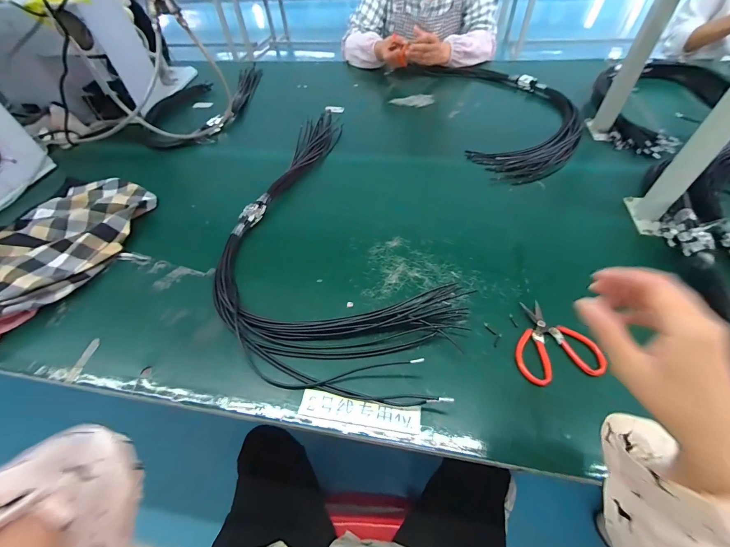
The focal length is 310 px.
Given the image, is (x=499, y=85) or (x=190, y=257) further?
(x=499, y=85)

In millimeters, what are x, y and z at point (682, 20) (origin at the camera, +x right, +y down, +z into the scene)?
(1174, -938, 1154)

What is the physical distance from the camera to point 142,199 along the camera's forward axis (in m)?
0.70

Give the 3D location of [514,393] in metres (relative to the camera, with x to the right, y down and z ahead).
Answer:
(0.196, 0.157, 0.408)

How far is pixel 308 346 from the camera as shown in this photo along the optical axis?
46.1cm

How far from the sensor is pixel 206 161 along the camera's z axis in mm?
896

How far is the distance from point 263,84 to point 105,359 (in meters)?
1.03

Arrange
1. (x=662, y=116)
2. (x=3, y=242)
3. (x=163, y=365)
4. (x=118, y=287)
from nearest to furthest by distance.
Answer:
(x=163, y=365)
(x=118, y=287)
(x=3, y=242)
(x=662, y=116)

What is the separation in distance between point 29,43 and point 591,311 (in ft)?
4.56

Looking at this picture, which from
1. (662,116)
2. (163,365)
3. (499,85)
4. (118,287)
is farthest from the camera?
(499,85)

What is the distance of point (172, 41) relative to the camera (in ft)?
6.92

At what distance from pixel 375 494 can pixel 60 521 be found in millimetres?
959

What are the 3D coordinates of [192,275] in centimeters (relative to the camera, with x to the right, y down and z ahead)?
(-31.2, 0.4, 56.5)

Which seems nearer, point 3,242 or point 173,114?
point 3,242

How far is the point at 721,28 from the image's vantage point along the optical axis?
107.7 cm

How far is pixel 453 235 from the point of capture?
0.59 meters

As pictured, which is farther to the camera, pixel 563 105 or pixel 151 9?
pixel 563 105

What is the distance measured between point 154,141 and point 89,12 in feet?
1.03

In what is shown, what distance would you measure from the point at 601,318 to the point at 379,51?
3.570 ft

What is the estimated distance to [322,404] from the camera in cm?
40.7

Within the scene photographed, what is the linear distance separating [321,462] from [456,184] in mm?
863

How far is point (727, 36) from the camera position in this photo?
42.54 inches

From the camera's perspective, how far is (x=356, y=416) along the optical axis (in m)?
0.40
